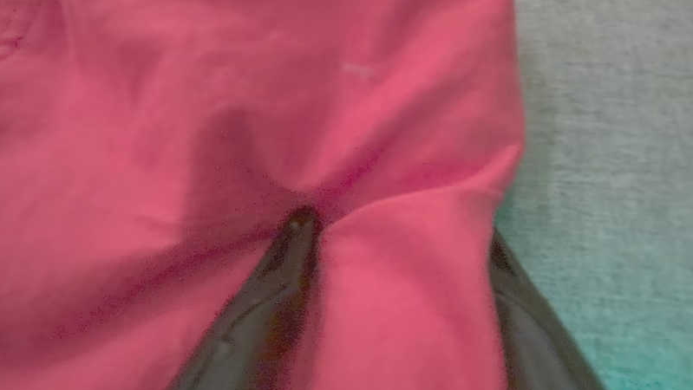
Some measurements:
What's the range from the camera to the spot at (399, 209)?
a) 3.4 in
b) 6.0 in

a)

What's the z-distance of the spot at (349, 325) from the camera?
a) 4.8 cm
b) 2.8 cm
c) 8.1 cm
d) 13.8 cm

c)

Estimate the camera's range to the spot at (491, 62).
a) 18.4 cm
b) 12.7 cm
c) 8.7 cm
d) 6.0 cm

c)

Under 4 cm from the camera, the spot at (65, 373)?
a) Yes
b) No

b)

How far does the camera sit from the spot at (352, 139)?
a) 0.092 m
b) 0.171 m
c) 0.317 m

a)

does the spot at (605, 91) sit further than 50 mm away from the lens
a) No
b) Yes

b)

